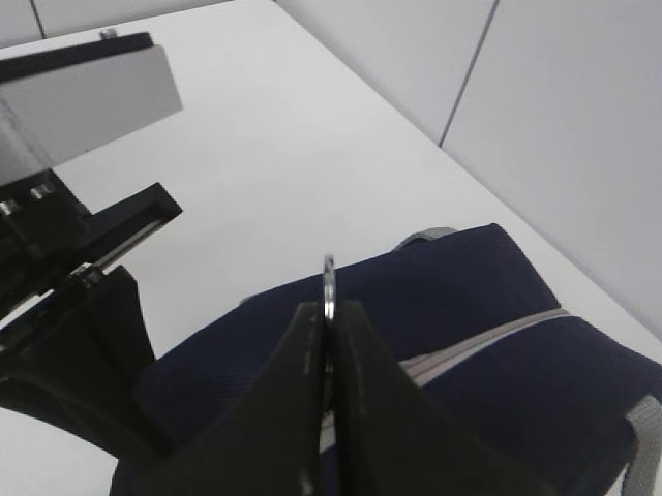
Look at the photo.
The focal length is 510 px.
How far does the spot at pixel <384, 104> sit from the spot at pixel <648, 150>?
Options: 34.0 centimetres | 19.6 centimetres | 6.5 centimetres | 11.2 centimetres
34.0 centimetres
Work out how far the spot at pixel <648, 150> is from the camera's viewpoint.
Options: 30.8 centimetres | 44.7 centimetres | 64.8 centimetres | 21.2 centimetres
44.7 centimetres
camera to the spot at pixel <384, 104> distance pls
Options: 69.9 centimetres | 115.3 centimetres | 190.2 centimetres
69.9 centimetres
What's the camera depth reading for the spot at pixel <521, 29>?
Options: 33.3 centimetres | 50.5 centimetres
50.5 centimetres
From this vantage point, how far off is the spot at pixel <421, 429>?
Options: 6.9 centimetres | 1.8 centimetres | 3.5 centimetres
6.9 centimetres
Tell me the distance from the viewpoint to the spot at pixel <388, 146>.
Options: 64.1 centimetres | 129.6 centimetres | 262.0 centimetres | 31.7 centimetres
64.1 centimetres
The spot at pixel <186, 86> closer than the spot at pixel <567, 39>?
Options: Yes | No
No
